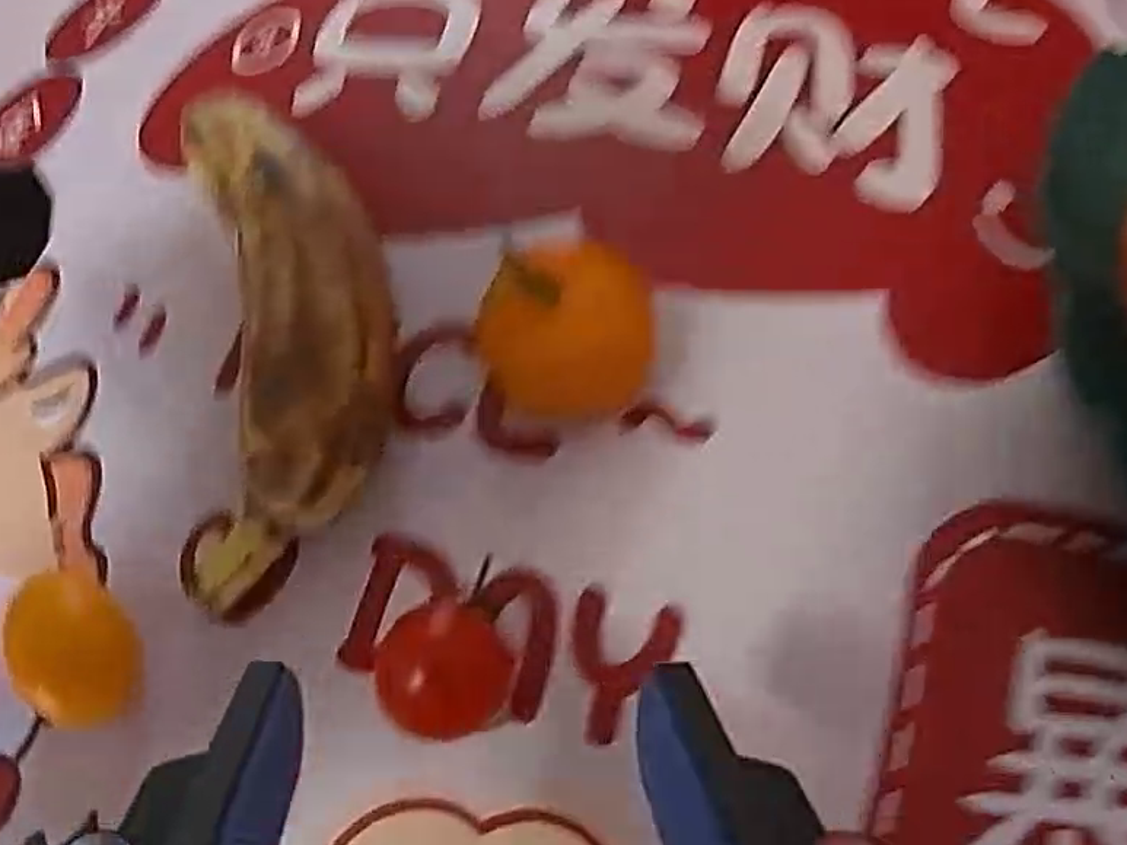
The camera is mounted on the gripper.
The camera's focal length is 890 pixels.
If the mandarin were picked up and set down at the spotted banana, it would have traveled across the image to the left.
Vertical direction in the photo, the spotted banana to the small orange fruit seen at (x=73, y=649): down.
In this shot, the vertical image direction of the mandarin with respect to the cherry tomato seen at (x=441, y=667) is up.
Which way the spotted banana moves to reach the small orange fruit seen at (x=73, y=649), left or right in the image: left.
Left/right direction to push the cherry tomato seen at (x=441, y=667) to the small orange fruit seen at (x=73, y=649): left.
